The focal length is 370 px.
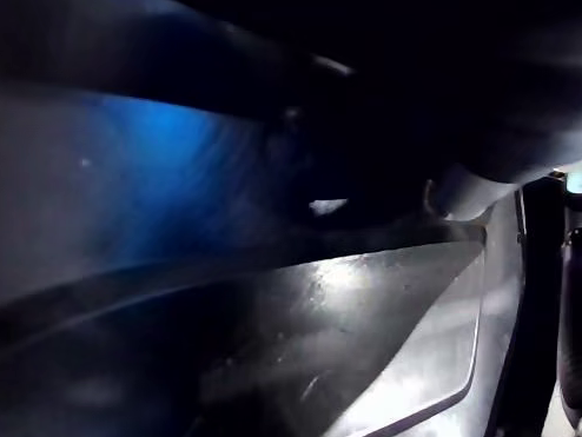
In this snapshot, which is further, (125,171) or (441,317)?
(441,317)

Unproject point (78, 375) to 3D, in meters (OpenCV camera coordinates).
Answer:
(-0.037, 0.028, 0.067)

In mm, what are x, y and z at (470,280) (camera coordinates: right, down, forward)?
(76, 26, 148)

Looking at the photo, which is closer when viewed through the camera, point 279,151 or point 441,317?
point 279,151

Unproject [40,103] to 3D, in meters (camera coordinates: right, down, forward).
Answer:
(-0.043, -0.020, 0.067)

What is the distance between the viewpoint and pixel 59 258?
0.209 feet

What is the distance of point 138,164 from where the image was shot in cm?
7.4

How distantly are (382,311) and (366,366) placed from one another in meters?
0.019

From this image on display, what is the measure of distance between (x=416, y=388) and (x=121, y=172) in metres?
0.128

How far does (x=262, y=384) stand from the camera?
9.5 centimetres

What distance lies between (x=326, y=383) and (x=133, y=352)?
62 millimetres

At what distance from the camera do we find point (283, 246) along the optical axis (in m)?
0.100

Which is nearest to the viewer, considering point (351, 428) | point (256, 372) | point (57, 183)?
point (57, 183)

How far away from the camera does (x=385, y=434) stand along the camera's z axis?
0.127 meters

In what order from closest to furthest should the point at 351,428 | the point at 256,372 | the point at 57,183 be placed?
the point at 57,183
the point at 256,372
the point at 351,428

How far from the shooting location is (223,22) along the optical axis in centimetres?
7.2

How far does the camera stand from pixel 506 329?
0.542 feet

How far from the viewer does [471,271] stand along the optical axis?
14.8 centimetres

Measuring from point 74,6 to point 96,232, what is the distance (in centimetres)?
3.7

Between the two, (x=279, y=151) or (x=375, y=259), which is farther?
(x=375, y=259)

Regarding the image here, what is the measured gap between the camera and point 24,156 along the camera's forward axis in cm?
6.4
